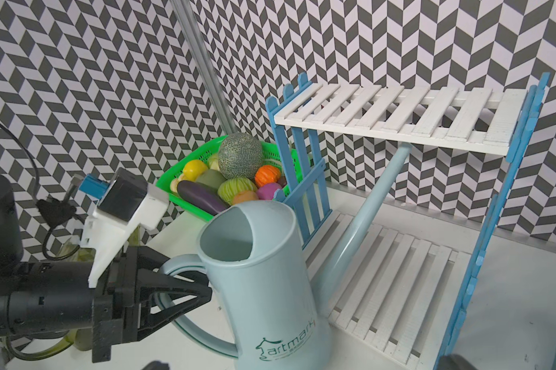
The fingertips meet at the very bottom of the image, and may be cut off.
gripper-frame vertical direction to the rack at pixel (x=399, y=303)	Down
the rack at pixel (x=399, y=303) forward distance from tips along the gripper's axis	26.0 centimeters
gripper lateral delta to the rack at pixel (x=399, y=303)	Right: 19.3 centimeters
